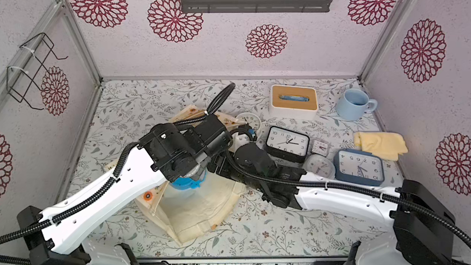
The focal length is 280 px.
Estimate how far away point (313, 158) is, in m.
0.96
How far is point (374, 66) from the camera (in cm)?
119.3
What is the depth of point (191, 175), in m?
0.52
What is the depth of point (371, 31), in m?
1.10
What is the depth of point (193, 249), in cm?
80.6
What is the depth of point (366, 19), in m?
1.07
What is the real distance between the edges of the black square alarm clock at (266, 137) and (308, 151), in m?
0.15
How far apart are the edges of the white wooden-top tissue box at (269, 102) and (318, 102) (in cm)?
19.0
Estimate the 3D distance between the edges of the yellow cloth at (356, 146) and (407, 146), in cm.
17.9
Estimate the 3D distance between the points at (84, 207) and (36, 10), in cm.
73.7
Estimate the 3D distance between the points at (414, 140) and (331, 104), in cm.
30.3
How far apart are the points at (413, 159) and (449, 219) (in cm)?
60.1
